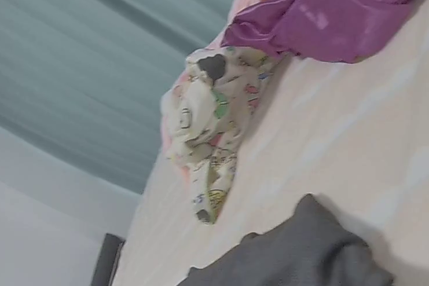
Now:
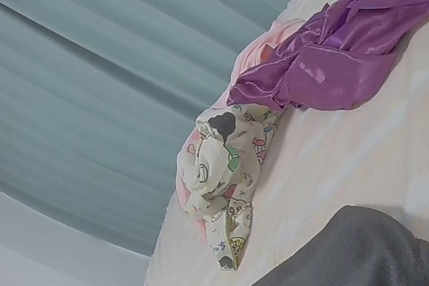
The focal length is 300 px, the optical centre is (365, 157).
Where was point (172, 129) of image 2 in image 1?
[167, 67]
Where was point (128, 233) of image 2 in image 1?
[121, 170]
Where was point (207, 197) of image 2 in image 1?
[190, 144]
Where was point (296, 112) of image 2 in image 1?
[294, 60]
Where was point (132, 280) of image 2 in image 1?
[122, 217]
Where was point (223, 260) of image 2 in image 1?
[200, 213]
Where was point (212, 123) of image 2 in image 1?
[202, 64]
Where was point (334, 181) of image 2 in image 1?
[324, 142]
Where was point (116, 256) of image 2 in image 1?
[107, 193]
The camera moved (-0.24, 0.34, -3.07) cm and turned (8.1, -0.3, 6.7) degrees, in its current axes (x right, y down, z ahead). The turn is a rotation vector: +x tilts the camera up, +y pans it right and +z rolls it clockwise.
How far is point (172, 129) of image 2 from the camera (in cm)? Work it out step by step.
Match in image 1: (167, 67)
Lens distortion: too large to triangulate
Estimated depth ≈ 167.2 cm
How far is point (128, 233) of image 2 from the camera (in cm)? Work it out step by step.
Match in image 1: (121, 170)
Lens distortion: too large to triangulate
Estimated depth ≈ 213.0 cm
